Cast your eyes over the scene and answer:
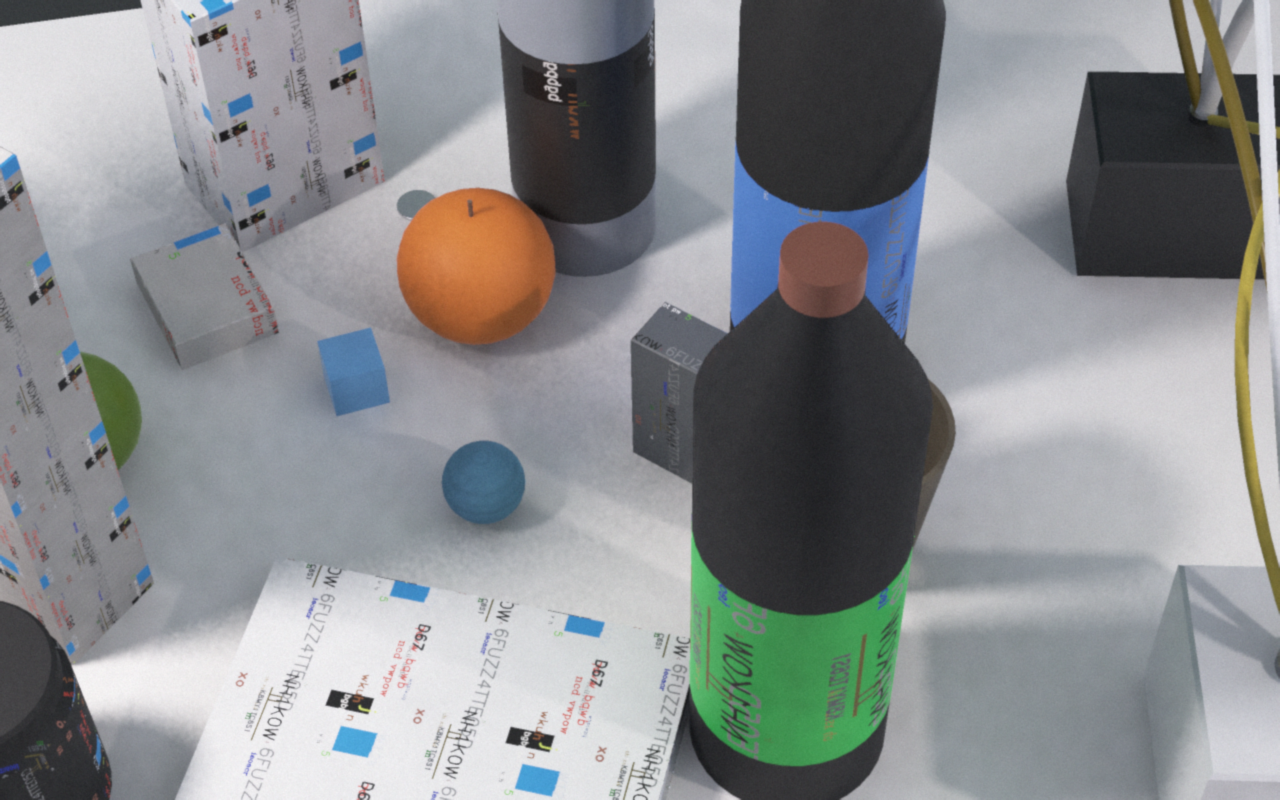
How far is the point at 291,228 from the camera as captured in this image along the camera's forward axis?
119.1cm

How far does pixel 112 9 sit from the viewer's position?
228.2 centimetres

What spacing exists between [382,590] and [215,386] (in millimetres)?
174

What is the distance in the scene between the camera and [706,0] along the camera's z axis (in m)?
1.303

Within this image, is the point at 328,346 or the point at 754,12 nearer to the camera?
the point at 754,12

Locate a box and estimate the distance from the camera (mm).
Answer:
(204, 296), 1133 mm

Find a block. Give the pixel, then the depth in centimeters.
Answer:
(353, 371), 109.2 centimeters

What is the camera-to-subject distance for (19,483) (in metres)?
0.920

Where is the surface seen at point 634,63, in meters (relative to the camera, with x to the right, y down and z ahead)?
(-0.003, -0.162, 1.066)

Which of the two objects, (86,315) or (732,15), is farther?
(732,15)

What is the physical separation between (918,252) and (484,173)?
0.240 m

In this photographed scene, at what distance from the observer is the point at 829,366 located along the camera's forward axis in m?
0.768

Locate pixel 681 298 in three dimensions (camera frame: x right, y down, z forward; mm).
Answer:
(22, -53, 1157)

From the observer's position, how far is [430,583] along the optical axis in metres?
1.046

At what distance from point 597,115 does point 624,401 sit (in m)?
0.144

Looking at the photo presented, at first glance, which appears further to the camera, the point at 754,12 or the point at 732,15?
the point at 732,15

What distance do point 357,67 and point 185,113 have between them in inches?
3.60

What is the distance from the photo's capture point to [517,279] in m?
1.091

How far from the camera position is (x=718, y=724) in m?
0.938
